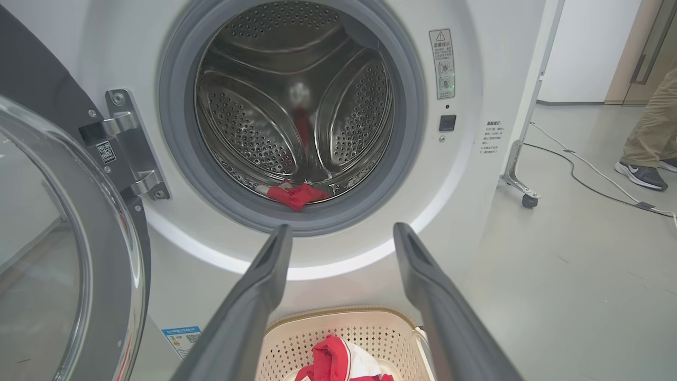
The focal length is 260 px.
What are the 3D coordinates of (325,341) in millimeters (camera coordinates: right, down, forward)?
(-25, 241, 440)

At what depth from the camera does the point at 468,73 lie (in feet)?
0.93

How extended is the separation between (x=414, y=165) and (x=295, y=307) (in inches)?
12.04

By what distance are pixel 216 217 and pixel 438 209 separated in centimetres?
30.8

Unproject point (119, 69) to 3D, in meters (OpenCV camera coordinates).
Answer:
(-0.216, -0.129, 0.241)

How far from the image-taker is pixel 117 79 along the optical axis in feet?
0.81

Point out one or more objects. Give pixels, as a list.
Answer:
- cable (576, 178)

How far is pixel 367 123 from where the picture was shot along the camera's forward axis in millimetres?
371

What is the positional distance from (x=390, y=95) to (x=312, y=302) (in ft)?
1.14

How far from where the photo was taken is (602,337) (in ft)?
2.05

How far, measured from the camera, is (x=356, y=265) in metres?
0.41

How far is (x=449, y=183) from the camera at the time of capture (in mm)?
358

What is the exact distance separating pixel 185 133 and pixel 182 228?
0.419ft

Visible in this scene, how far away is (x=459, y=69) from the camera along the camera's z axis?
0.28 meters

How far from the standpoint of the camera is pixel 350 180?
1.262ft

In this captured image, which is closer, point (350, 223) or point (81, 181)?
point (81, 181)

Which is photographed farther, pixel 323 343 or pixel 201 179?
pixel 323 343

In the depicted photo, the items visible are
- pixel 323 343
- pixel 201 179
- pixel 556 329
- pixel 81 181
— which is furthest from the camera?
pixel 556 329
